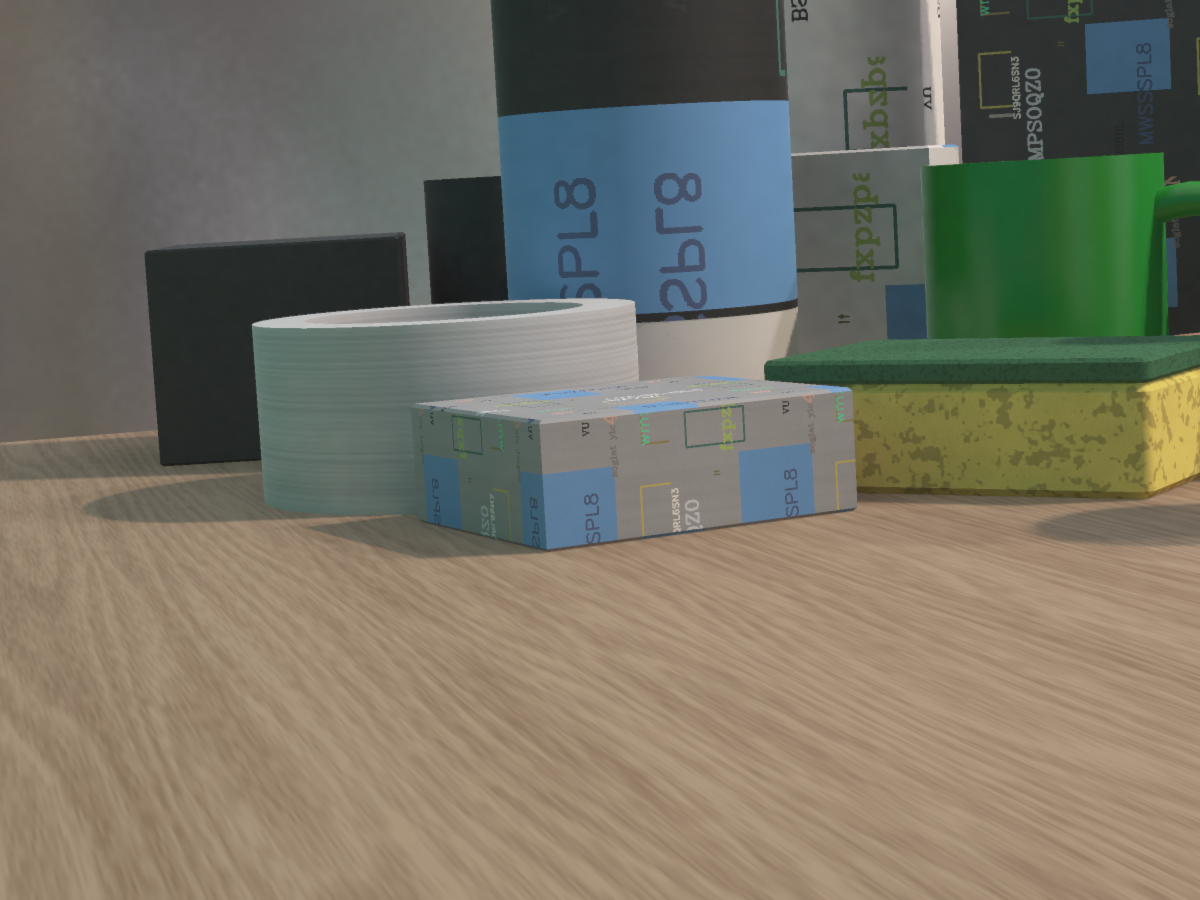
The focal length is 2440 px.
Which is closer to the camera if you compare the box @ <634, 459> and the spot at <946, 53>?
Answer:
The box @ <634, 459>, it seems.
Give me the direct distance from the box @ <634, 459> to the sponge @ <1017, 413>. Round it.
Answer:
My estimate is 0.10 metres.
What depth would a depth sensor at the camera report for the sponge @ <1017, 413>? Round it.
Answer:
Estimated at 0.59 metres.
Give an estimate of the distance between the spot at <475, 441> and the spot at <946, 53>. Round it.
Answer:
They're about 3.87 metres apart.
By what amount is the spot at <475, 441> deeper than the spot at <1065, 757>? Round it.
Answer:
It's 0.24 metres deeper.
